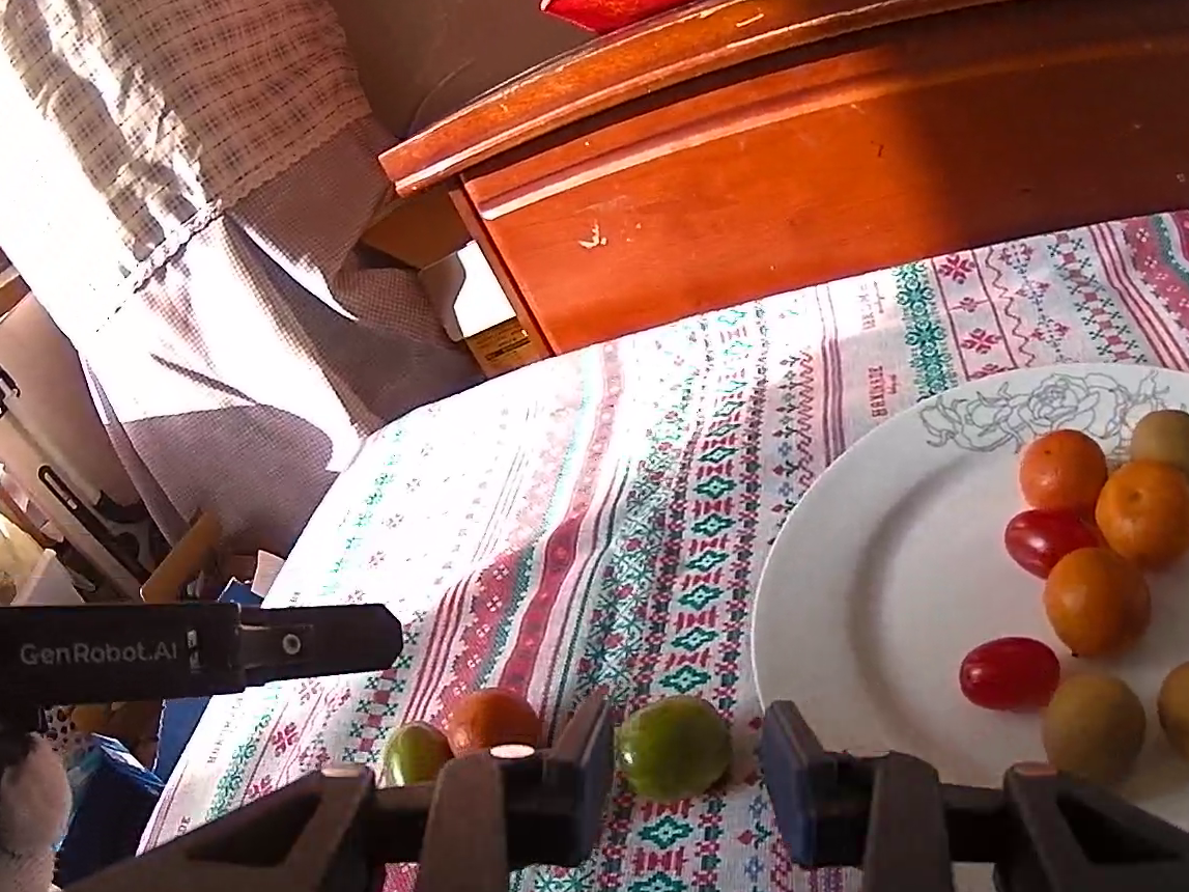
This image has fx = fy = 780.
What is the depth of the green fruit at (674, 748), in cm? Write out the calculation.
Actual size ≈ 2.9 cm
Opposite edges: (664, 698), (685, 800)
Apparent size = √((685 - 664)² + (800 - 698)²) = 104 px
Depth = focal length × actual size / apparent size = 780 × 2.9 / 104 = 21.8 cm
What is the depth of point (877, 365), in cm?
33.1
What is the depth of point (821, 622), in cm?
22.9
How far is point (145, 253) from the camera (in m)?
0.48
